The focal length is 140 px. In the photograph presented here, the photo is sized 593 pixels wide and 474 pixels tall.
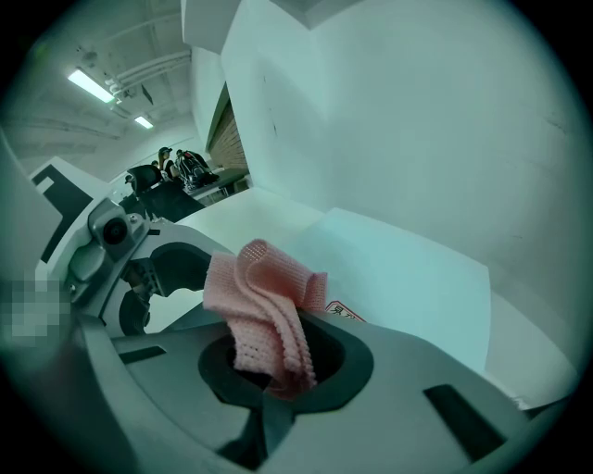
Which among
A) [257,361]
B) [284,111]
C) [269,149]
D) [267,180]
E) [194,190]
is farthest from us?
[194,190]

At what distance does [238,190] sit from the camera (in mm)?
1259

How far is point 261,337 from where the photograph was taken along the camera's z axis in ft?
0.233

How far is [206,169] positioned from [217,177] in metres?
0.179

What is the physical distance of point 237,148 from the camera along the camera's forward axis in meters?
1.340

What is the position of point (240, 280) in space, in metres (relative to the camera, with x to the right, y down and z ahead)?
(-0.036, 0.028, 0.087)

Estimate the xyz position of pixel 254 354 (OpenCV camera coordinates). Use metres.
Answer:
(-0.023, 0.066, 0.064)

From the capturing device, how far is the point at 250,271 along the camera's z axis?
0.088 m

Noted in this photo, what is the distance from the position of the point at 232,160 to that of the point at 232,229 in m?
1.869

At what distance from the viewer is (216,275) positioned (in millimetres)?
86

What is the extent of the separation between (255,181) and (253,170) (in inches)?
2.46

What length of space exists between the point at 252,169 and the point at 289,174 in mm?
324

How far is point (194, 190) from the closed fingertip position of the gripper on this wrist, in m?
1.456

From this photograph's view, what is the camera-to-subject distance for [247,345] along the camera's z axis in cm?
6.6

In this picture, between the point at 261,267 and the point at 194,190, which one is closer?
the point at 261,267

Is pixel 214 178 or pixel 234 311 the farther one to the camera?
pixel 214 178

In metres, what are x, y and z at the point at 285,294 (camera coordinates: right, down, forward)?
(-0.007, 0.042, 0.100)

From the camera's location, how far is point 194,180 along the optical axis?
3.725ft

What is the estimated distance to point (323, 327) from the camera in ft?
0.255

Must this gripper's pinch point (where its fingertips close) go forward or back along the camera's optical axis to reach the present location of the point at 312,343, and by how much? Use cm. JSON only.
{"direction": "back", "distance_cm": 2.7}

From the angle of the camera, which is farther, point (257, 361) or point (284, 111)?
point (284, 111)

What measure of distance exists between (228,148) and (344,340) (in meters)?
2.238

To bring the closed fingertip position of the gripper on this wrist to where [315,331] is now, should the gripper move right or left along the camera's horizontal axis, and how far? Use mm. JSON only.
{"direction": "right", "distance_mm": 20}

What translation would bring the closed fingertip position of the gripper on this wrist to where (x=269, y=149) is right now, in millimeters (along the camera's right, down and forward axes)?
(-88, -377, 349)

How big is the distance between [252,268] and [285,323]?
4.1 cm

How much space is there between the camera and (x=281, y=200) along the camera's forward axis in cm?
51.3

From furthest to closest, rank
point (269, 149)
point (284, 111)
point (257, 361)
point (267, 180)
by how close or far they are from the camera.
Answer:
point (267, 180) → point (269, 149) → point (284, 111) → point (257, 361)
